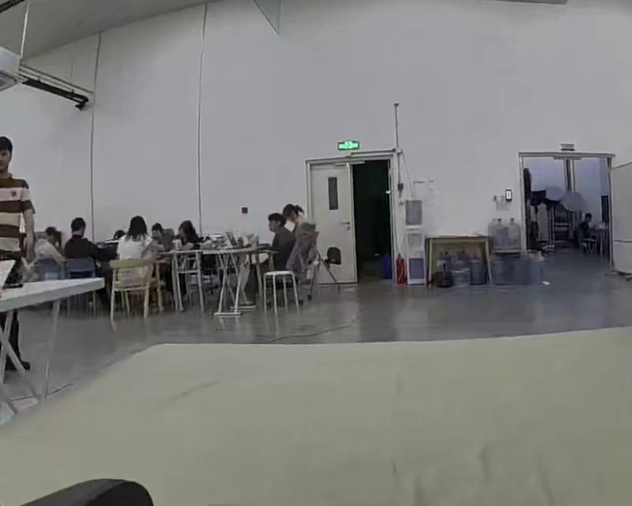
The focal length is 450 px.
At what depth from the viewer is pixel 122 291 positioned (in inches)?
209.38

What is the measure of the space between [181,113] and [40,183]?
3.62 m

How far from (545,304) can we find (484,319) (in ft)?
3.56

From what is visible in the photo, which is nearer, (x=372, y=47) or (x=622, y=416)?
(x=622, y=416)

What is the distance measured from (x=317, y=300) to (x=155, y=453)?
206.89 inches

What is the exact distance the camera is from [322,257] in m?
7.41

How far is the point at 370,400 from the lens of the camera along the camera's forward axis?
2.887 ft

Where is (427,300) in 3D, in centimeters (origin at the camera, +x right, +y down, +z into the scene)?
(136.4, 59.6, 542.6)

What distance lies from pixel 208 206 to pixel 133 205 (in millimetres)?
1583

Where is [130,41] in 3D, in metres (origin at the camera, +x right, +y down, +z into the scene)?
(-3.910, -4.187, 8.151)

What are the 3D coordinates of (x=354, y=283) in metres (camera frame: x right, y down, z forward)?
(0.631, 0.501, 7.382)

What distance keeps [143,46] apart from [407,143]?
554.9cm

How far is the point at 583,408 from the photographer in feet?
2.24

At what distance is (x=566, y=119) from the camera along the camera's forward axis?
6.64 meters

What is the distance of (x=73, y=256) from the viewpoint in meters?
5.48

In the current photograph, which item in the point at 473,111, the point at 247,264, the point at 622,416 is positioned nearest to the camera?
the point at 622,416

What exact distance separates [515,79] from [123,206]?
747.4 cm

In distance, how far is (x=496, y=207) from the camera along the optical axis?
6955mm

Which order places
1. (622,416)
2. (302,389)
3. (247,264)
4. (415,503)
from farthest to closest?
(247,264) → (302,389) → (622,416) → (415,503)

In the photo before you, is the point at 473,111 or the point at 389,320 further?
the point at 473,111

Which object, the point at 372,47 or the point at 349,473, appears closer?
the point at 349,473

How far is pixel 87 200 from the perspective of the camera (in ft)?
27.60

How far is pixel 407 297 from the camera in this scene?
5807 millimetres
